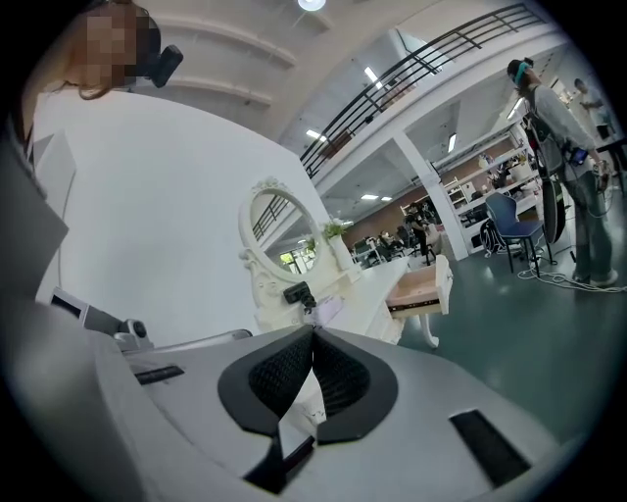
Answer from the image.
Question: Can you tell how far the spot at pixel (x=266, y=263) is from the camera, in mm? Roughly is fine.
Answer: ~696 mm

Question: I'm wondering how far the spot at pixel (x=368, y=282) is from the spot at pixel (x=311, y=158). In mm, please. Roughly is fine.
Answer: ~3711 mm

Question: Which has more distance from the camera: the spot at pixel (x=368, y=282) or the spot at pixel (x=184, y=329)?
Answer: The spot at pixel (x=368, y=282)

